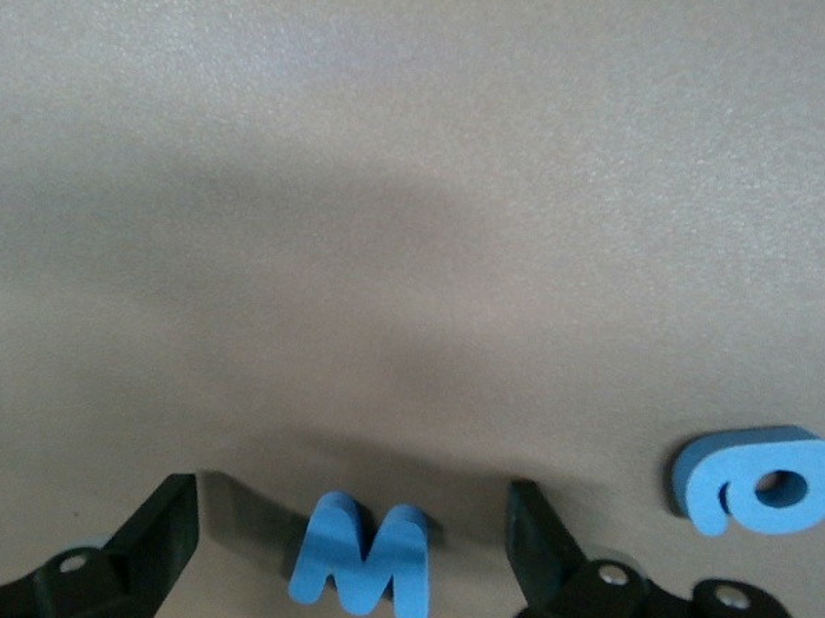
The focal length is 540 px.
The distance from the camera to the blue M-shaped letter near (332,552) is 0.142 meters.
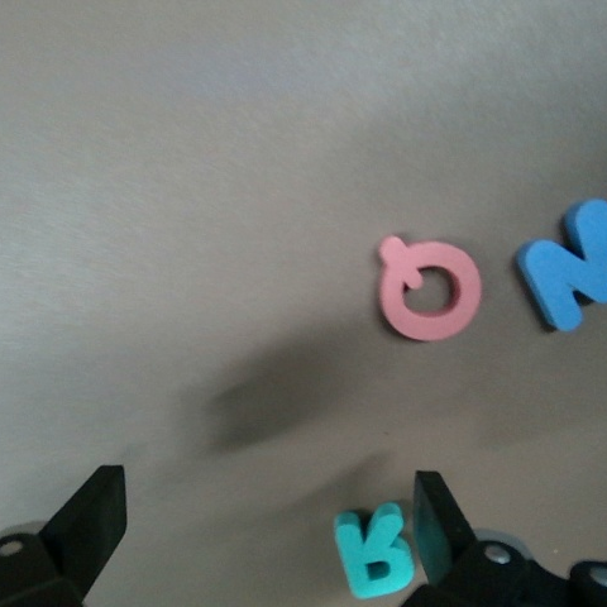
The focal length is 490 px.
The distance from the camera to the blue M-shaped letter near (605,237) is 0.153 meters.
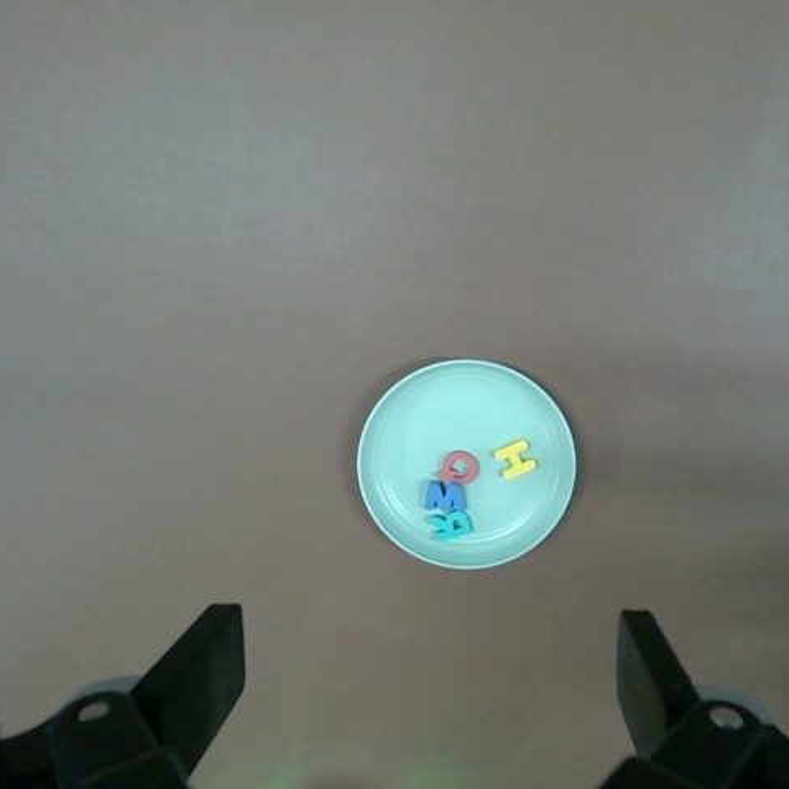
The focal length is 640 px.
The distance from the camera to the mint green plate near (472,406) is 0.593 meters.
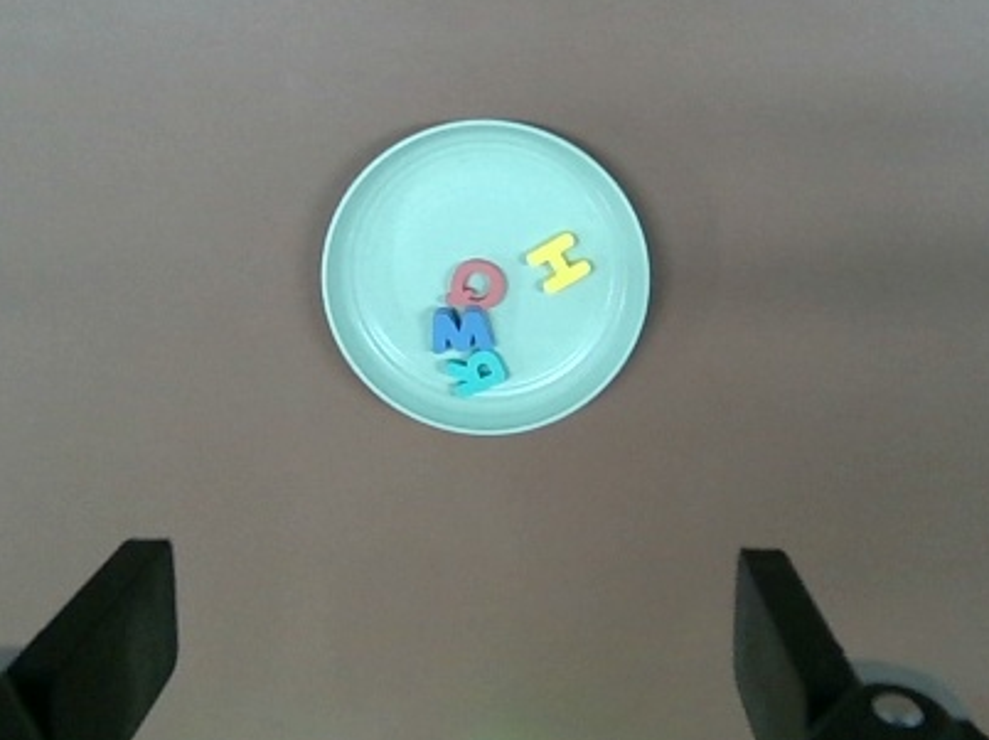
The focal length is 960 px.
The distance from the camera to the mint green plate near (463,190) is 0.590 meters.
